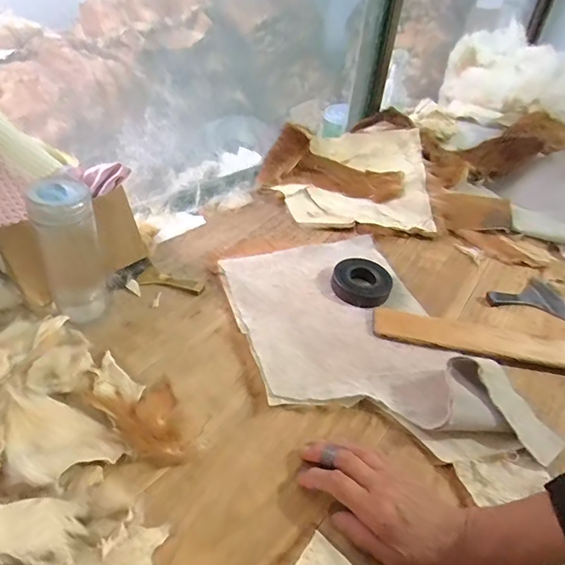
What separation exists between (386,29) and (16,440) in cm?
92.2

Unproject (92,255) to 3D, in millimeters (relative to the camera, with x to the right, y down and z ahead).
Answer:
(-228, -33, 518)

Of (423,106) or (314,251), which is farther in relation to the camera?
(423,106)

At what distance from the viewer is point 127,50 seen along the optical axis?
241.5cm

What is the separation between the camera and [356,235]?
0.750m

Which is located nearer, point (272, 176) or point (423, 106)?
point (272, 176)

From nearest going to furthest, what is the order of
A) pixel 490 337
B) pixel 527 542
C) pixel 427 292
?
pixel 527 542 → pixel 490 337 → pixel 427 292

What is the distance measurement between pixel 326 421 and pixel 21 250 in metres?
0.415

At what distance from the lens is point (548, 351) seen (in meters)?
0.583

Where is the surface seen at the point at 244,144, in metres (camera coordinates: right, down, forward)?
(-0.218, -0.793, 2.478)

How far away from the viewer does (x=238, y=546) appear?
0.377m

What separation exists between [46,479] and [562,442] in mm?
529

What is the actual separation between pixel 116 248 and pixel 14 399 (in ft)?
0.810

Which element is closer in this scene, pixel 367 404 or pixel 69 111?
pixel 367 404

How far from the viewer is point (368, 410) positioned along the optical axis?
19.42 inches

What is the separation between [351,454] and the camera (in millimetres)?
418

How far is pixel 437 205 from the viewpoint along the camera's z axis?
32.61 inches

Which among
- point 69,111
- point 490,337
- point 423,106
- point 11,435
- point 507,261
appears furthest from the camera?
point 69,111

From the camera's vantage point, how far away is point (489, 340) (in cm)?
58.6

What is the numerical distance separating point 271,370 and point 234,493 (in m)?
0.145

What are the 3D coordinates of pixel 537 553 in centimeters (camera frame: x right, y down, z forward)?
(19.5, 20.7, 33.0)

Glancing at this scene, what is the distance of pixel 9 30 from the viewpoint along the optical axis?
193.1 centimetres

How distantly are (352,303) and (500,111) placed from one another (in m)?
0.907
